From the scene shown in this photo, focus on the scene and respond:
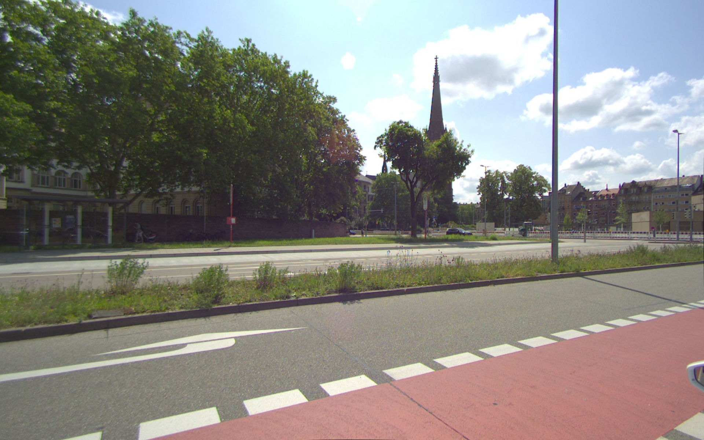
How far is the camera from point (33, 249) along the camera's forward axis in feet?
55.3

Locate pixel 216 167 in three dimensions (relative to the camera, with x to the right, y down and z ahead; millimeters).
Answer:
(-10645, -4063, 27829)

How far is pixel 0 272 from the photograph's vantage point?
37.2 ft

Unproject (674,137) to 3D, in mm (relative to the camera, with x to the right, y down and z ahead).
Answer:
(37857, -9715, 42783)

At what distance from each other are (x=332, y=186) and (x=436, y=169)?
15680 mm

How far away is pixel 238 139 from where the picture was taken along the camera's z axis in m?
35.5

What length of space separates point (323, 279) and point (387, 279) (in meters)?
1.42

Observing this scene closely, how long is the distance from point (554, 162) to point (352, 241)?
14.6 metres

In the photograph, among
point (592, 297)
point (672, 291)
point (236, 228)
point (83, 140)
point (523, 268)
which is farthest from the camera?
point (236, 228)

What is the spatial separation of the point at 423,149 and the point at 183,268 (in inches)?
1039

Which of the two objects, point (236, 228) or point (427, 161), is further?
point (236, 228)

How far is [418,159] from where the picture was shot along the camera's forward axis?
33.2m

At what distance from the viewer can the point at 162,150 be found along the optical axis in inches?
1065

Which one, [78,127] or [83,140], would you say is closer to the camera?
[78,127]

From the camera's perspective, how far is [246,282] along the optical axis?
24.5ft

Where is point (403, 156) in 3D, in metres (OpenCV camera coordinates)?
(4.48, -5.90, 33.45)

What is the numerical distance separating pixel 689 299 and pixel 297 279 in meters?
7.85

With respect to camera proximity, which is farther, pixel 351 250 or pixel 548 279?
pixel 351 250

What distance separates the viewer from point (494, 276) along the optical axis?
29.7ft

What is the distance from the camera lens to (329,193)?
43953 mm

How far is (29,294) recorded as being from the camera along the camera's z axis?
5.65 m

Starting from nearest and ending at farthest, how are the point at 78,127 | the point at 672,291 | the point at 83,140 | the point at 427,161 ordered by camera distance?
the point at 672,291
the point at 78,127
the point at 83,140
the point at 427,161

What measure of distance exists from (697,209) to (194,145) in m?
77.2
